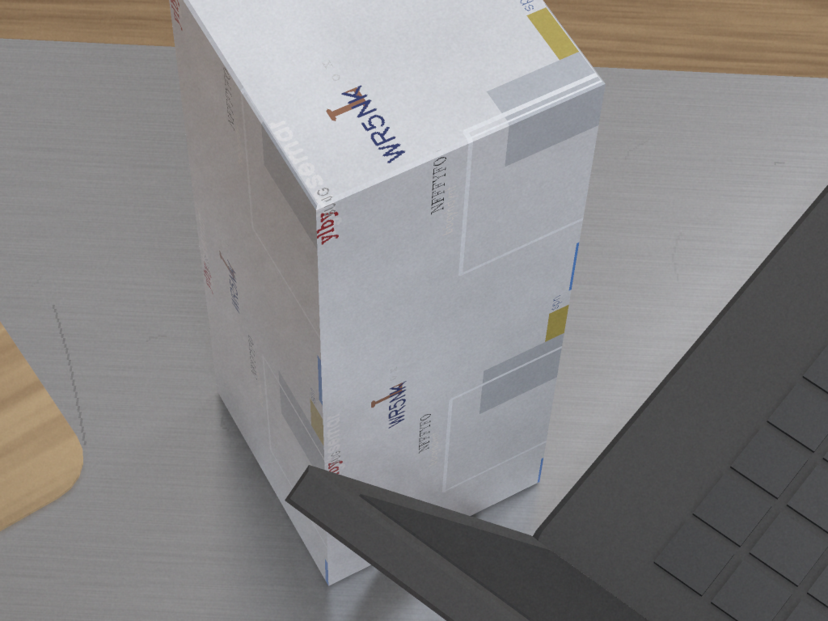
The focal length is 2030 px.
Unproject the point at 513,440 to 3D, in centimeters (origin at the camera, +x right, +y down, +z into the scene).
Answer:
(2.7, 3.5, 55.3)

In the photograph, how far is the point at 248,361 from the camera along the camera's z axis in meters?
0.537

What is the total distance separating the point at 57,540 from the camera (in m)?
0.574

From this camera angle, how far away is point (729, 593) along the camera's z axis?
1.824 ft

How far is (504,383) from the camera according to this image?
20.51 inches

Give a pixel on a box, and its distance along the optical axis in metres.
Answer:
[387, 235], 0.432 metres

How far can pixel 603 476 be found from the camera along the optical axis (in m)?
0.575

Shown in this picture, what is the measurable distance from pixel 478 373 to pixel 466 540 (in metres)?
0.087

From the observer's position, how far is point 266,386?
53.0 cm

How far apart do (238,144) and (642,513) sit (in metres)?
0.185

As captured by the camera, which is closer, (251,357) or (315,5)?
(315,5)

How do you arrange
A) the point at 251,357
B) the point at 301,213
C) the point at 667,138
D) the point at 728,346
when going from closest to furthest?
the point at 301,213
the point at 251,357
the point at 728,346
the point at 667,138

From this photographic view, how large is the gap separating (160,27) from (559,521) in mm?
1116

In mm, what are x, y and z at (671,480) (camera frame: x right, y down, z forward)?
(73, 48, 575)

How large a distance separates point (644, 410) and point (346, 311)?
162mm

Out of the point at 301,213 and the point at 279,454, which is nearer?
the point at 301,213

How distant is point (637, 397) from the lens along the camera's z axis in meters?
0.602

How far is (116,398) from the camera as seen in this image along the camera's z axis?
598mm
